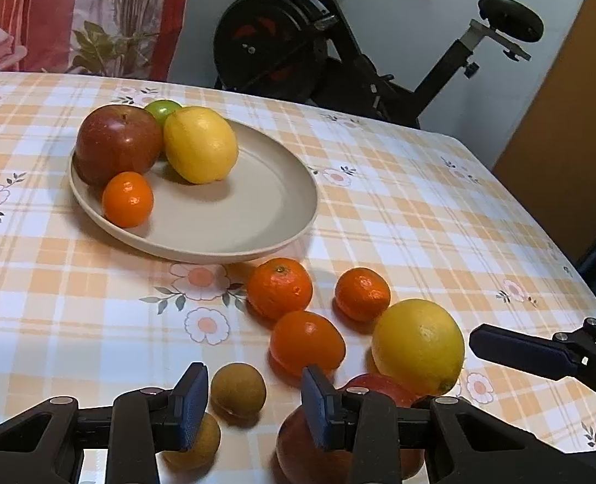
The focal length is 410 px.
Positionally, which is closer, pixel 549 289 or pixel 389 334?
pixel 389 334

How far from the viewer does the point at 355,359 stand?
0.825 ft

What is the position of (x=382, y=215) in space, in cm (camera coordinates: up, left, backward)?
(2.6, -8.3, -39.3)

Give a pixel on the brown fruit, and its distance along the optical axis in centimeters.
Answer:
[238,389], 18.7 centimeters

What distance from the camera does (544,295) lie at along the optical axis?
0.40 metres

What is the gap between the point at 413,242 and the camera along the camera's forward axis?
37.6cm

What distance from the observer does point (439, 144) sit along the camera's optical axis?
2.089 feet

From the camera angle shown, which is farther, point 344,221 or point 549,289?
point 549,289

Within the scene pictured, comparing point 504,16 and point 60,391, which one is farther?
point 504,16

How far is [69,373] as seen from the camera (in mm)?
179

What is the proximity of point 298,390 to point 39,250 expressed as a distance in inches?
7.33

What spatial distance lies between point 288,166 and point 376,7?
4.382 feet

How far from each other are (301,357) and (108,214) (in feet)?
0.50

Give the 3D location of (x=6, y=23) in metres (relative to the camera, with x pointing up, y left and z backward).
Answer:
(0.393, 0.477, -0.495)

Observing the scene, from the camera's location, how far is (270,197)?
1.121ft

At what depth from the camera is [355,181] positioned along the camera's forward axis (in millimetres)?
426

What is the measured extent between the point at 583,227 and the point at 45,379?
1.02 m

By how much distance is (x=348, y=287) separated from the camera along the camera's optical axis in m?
0.27
